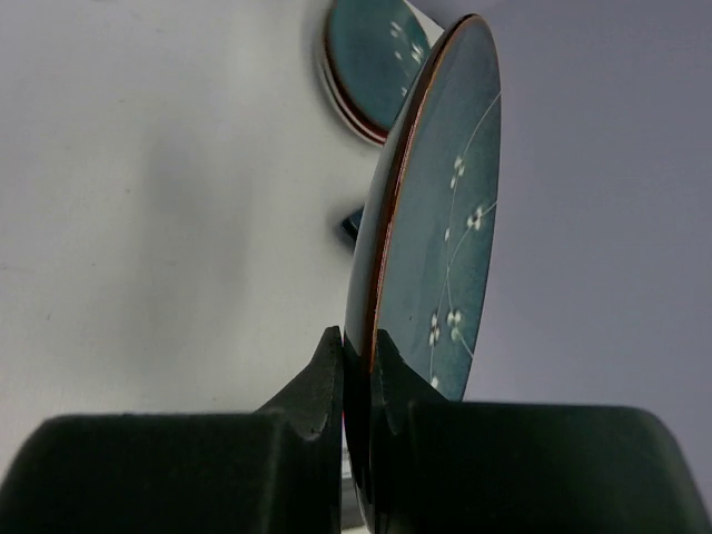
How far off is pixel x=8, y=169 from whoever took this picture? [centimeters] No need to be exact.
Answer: 36cm
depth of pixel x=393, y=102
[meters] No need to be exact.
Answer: 0.61m
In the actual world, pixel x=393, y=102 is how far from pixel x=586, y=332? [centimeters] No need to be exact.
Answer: 41cm
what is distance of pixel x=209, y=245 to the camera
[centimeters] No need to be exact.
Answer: 47cm
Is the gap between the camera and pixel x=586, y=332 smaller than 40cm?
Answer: nope
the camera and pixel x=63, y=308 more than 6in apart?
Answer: yep
